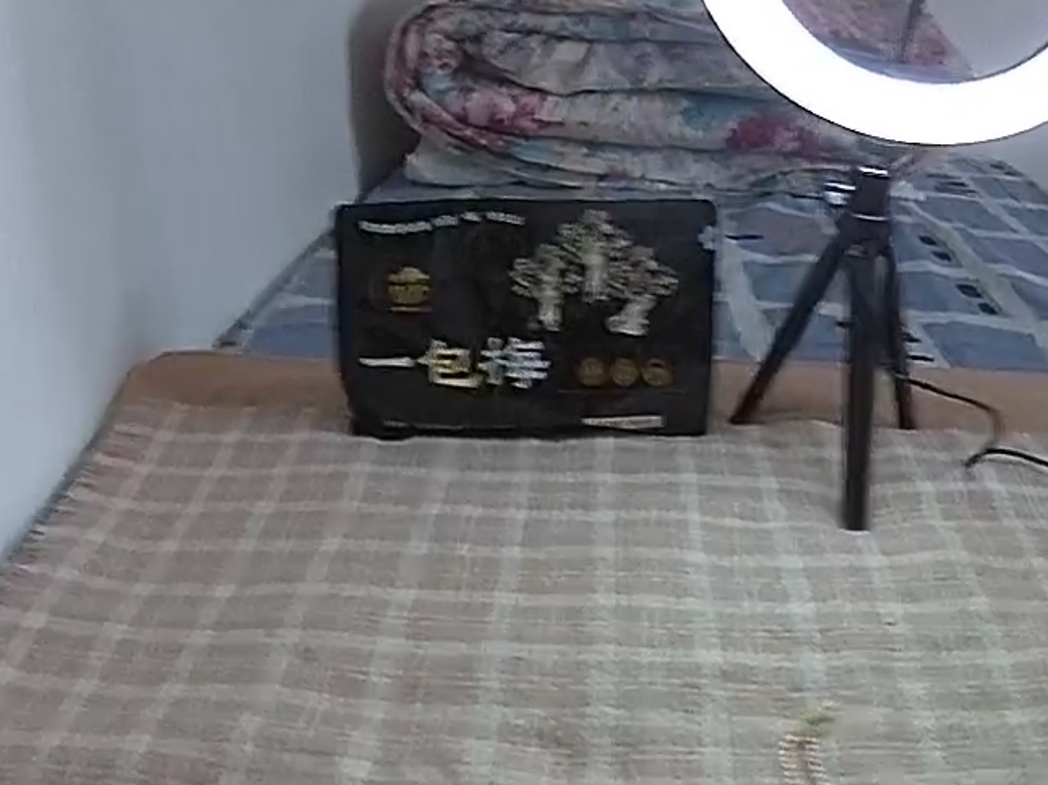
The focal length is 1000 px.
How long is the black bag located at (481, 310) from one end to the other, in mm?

About 232 mm.

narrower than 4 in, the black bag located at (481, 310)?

No.

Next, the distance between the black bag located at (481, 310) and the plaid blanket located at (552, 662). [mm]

About 248 mm.

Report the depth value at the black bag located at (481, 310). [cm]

About 58.9 cm.

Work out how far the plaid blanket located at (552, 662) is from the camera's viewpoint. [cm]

About 44.7 cm.

